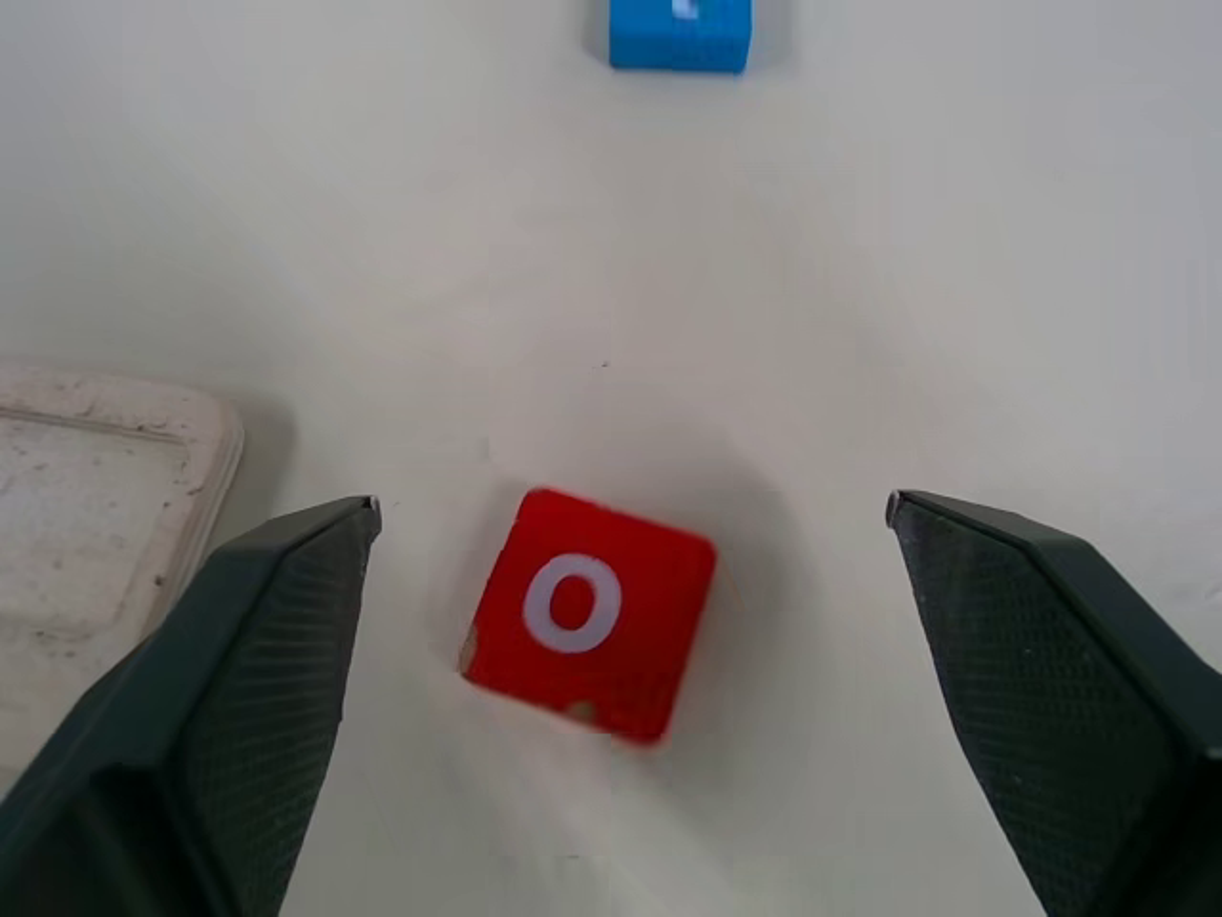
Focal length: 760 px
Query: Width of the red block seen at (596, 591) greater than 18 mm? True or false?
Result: true
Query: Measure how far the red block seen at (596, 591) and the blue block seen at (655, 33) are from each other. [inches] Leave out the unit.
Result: 5.0
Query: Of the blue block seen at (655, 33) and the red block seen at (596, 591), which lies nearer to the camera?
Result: red block
